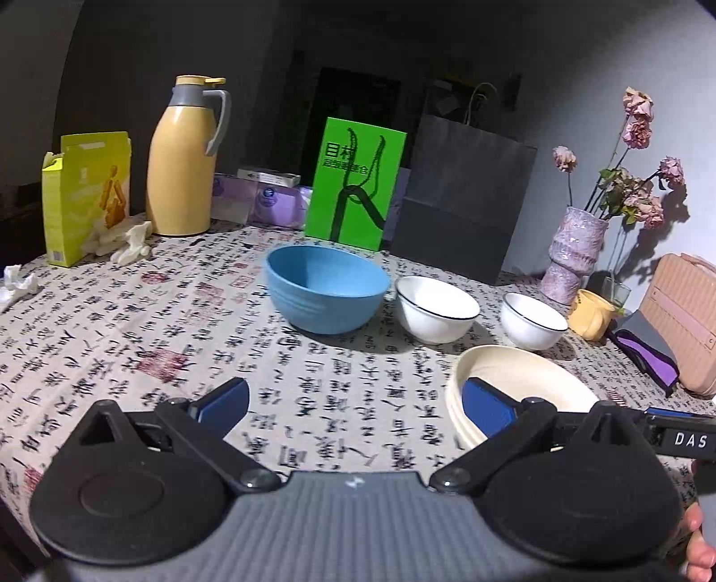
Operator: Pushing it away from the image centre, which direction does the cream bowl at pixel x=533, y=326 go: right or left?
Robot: right
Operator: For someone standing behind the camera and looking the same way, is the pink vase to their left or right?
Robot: right
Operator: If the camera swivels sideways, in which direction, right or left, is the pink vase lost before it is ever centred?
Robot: left
